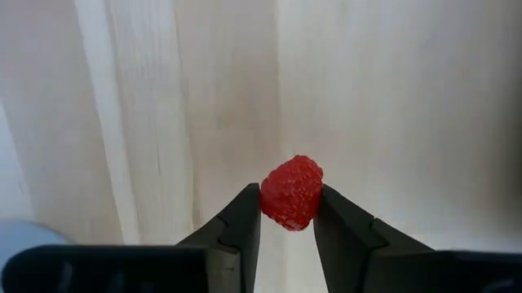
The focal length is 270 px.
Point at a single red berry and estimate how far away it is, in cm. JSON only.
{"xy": [291, 193], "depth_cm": 8.2}
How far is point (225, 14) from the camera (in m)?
0.111
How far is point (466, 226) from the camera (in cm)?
13.4
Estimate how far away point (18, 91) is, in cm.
11.7
